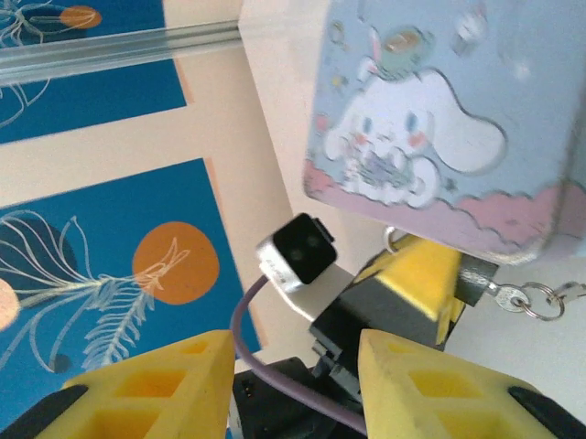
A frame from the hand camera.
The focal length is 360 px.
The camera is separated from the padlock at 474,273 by 173 millimetres.
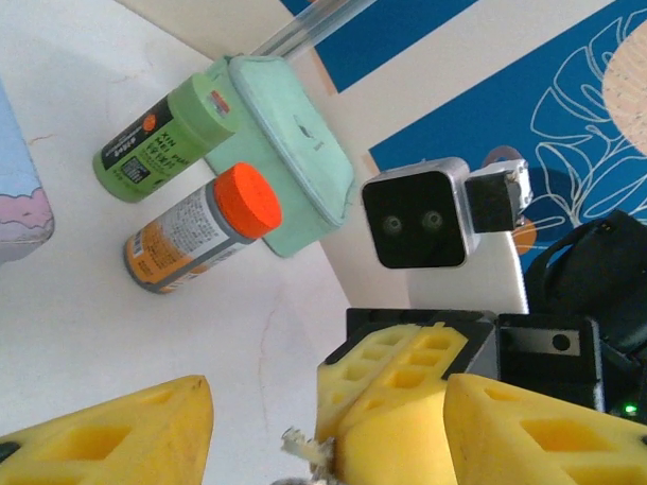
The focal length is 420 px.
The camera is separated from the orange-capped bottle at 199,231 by 276 millimetres.
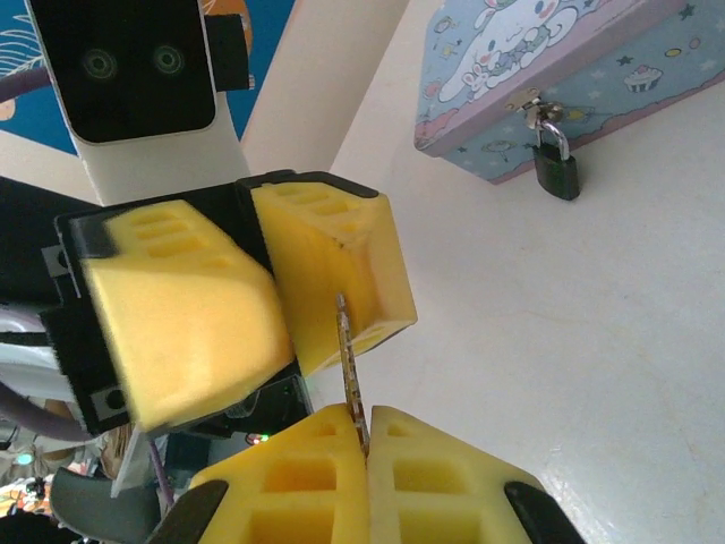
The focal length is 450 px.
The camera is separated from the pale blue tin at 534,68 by 234 millimetres.
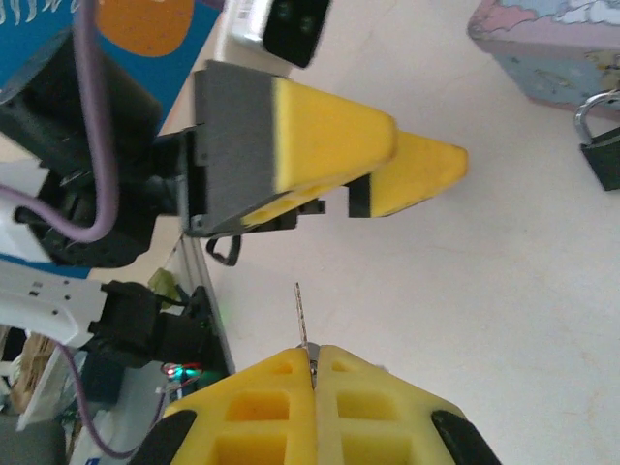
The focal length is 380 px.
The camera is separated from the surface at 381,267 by 314 millimetres.
